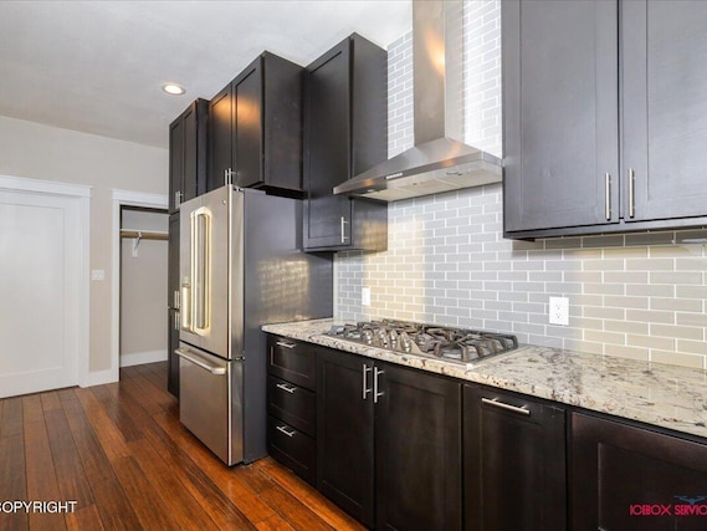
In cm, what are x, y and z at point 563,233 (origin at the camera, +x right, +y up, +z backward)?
(85, 13, -151)

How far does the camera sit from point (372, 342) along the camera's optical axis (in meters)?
1.81

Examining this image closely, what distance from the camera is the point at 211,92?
3276 mm

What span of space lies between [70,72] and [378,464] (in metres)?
3.62

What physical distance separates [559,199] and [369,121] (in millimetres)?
1373

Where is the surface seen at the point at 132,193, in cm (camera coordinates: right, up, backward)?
(-274, 89, -438)

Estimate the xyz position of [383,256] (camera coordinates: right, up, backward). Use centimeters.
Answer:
(21, 6, -261)

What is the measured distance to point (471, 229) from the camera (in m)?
2.10

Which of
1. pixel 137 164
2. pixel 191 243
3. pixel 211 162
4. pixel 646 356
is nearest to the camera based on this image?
pixel 646 356

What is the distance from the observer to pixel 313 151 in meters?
2.57

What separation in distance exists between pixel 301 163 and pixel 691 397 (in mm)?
2351

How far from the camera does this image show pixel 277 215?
8.35ft

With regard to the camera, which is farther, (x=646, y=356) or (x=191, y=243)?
(x=191, y=243)

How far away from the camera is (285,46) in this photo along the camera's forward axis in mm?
2612

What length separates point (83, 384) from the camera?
399 centimetres

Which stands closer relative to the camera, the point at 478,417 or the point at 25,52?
the point at 478,417

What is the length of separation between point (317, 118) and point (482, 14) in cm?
115

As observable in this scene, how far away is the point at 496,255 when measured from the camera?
2.00 meters

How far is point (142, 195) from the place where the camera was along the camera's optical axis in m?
4.46

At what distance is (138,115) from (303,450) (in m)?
3.58

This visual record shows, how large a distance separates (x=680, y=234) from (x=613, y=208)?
0.34 metres

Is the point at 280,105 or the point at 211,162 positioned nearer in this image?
the point at 280,105

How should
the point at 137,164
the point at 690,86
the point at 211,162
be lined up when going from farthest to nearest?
the point at 137,164 > the point at 211,162 > the point at 690,86
